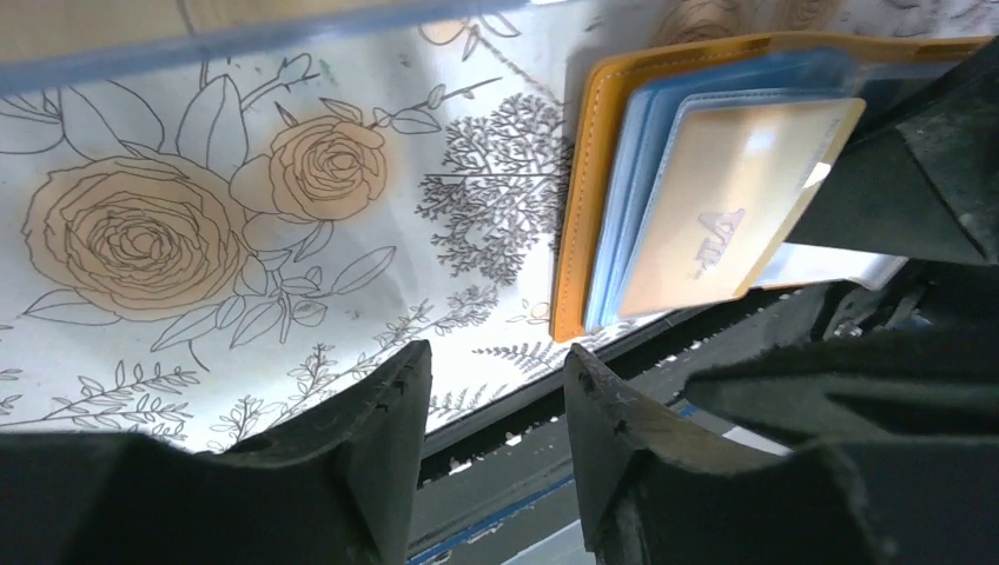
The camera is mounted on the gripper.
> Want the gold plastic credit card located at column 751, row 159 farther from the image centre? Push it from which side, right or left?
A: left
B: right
A: left
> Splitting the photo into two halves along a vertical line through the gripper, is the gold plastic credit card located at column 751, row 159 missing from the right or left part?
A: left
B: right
A: left
